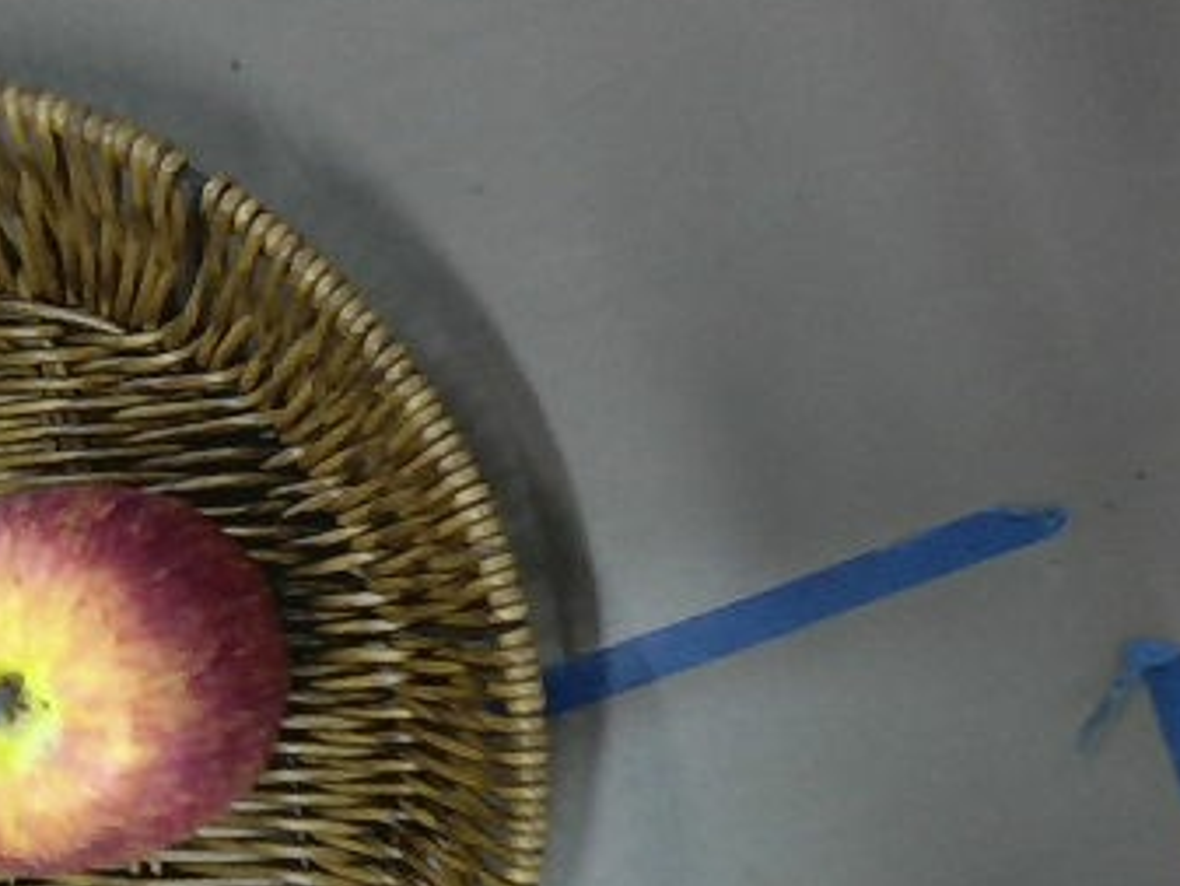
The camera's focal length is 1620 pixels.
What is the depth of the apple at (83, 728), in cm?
28.0
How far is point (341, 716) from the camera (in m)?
0.34
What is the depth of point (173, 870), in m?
0.34
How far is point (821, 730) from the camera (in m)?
0.34
